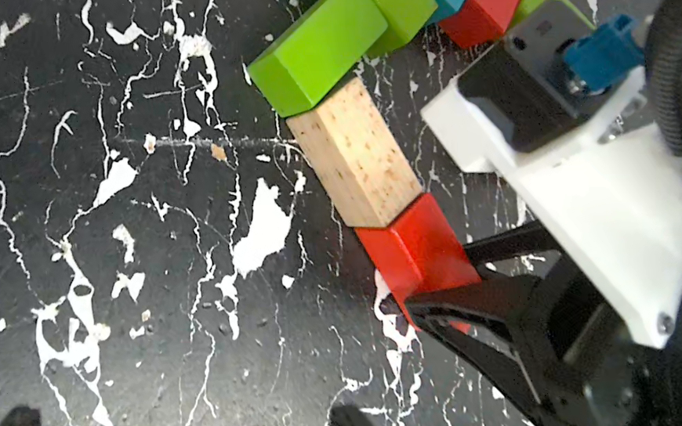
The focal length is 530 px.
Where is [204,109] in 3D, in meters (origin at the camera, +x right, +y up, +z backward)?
(-0.063, 0.045, -0.233)

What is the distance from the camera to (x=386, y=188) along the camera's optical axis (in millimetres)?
254

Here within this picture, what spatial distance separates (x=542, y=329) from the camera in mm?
206

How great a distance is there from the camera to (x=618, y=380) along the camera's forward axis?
0.637ft

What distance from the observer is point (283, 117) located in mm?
255

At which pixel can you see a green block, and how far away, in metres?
(389,3), 0.257 metres

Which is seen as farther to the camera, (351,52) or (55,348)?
(351,52)

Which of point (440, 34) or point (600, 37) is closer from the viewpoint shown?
point (600, 37)

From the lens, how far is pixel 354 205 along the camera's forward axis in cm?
25.8

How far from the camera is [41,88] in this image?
0.627 ft

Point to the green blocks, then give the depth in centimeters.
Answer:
(321,48), 23.6 centimeters

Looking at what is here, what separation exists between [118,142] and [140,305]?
0.216 feet

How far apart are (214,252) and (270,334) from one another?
0.045 m

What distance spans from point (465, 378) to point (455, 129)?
6.91 inches

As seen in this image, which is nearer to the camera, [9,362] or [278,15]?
[9,362]

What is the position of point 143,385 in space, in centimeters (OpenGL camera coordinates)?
(-8.2, -6.8, -21.6)

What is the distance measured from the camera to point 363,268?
11.05 inches

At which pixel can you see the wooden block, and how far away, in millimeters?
[356, 155], 245 millimeters

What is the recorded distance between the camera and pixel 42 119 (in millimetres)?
191

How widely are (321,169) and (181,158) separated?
6.9cm
